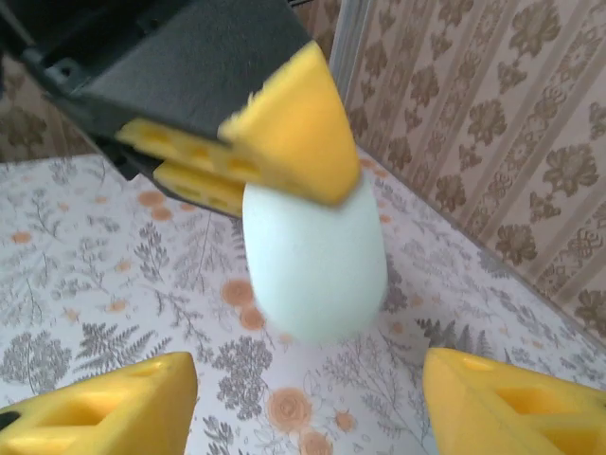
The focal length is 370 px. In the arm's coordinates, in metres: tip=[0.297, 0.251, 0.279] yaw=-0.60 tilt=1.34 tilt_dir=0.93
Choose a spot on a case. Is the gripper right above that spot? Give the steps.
Case: at (314, 261)
Going straight down, the gripper lands: below the picture
Gap right in the picture ≈ -0.001 m
Gap up in the picture ≈ 0.022 m
Picture right, in the arm's axes = (cos(yaw), sin(yaw)) = (cos(-0.60), sin(-0.60)) = (0.825, -0.565)
Picture up, in the arm's axes = (-sin(yaw), cos(yaw)) = (0.565, 0.825)
Move = gap right · picture right + gap up · picture up = -0.001 · (0.825, -0.565) + 0.022 · (0.565, 0.825) = (0.012, 0.019) m
Target = tip + move = (0.297, 0.251) + (0.012, 0.019) = (0.309, 0.270) m
Distance to move = √(0.012² + 0.019²) = 0.022 m
Lined up (within 0.02 m)? 0.022 ≥ 0.02, so no
